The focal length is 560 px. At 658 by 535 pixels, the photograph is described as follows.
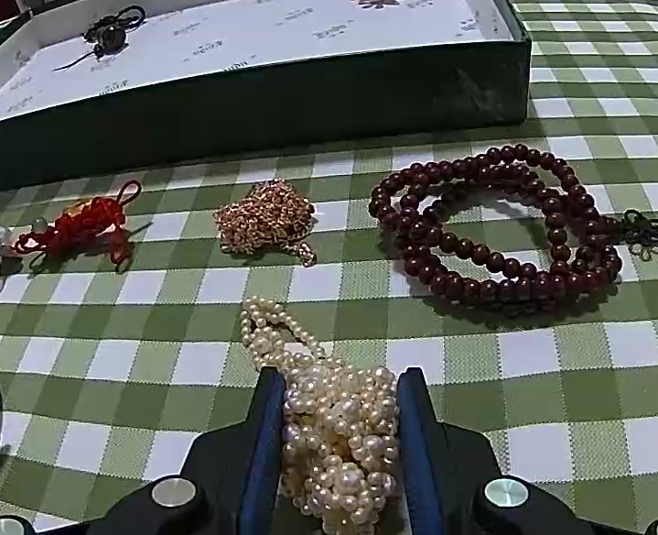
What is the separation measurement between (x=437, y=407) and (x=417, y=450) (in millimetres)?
39

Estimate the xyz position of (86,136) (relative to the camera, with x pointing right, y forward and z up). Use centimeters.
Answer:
(-10.1, 21.4, 5.3)

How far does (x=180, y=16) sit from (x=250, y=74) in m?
0.211

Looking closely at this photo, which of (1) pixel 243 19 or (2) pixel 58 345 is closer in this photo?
(2) pixel 58 345

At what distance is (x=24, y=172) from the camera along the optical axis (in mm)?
231

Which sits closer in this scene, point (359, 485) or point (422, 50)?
point (359, 485)

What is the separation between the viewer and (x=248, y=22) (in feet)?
1.054

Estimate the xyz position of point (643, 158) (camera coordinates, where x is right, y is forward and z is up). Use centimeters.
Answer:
(11.3, 17.8, 3.8)

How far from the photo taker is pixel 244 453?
0.092m

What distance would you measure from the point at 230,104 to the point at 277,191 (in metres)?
0.045

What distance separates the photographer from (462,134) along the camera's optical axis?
0.203 metres

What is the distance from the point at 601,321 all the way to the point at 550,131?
9.0cm

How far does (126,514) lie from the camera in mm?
72

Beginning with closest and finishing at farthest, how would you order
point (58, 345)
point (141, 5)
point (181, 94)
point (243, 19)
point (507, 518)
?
point (507, 518) < point (58, 345) < point (181, 94) < point (243, 19) < point (141, 5)

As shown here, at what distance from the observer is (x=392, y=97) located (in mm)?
196

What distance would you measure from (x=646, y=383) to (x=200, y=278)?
0.432ft

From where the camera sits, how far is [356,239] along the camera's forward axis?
0.570 feet

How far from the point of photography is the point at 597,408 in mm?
120

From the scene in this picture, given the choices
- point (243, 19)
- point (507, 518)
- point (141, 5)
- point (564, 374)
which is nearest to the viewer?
point (507, 518)

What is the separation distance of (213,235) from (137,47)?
0.691 ft

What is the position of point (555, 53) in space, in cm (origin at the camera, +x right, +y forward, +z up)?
(10.8, 24.1, 10.2)

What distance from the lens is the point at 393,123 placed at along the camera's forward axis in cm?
20.4

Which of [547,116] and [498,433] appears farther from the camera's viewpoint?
[547,116]
